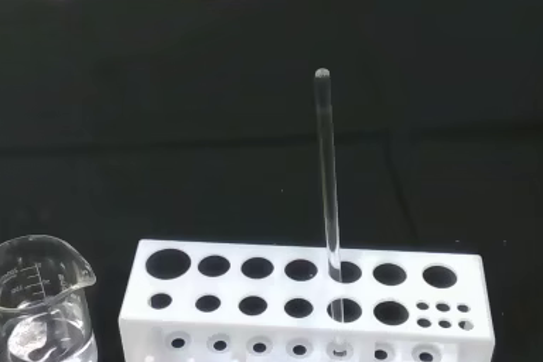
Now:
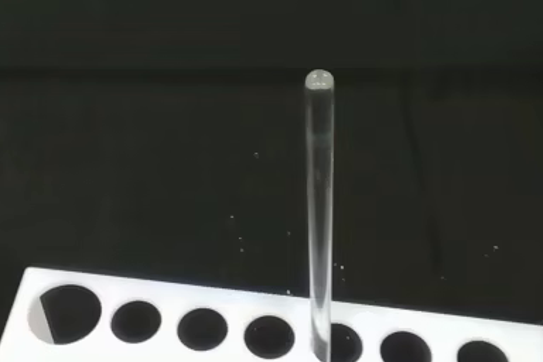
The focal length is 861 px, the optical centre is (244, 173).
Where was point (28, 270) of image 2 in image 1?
[141, 241]
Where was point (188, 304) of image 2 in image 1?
[247, 255]
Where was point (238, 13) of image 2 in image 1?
[260, 100]
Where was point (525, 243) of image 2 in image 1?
[477, 237]
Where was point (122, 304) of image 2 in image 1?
[204, 257]
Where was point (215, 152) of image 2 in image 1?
[251, 190]
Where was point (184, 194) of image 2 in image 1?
[231, 218]
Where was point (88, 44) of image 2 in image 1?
[153, 126]
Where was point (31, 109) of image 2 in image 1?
[116, 170]
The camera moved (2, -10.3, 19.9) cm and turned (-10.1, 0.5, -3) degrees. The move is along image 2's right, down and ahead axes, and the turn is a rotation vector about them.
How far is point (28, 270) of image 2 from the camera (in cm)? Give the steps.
Same point in image 1: (141, 241)
Lens distortion: small
Corrected for the turn = (141, 241) rotated by (10.1, -0.5, 3) degrees = (134, 83)
Shift in y = 83 - 270 = -187 px
Pixels from centre = 83 - 173 = -90 px
Depth = (focal length · move down - pixels from centre · move ahead) / shift = (861 · (-10.3) - (-90) · 19.9) / (-187) = (-8868.3 - (-1791)) / (-187) = -7077.3 / (-187) = 37.8 cm
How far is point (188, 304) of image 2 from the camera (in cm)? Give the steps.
Same point in image 1: (247, 255)
Lens distortion: small
Corrected for the turn = (247, 255) rotated by (10.1, -0.5, 3) degrees = (239, 103)
Shift in y = 103 - 304 = -201 px
Pixels from centre = 103 - 173 = -70 px
Depth = (focal length · move down - pixels from centre · move ahead) / shift = (861 · (-10.3) - (-70) · 19.9) / (-201) = (-8868.3 - (-1393)) / (-201) = -7475.3 / (-201) = 37.2 cm
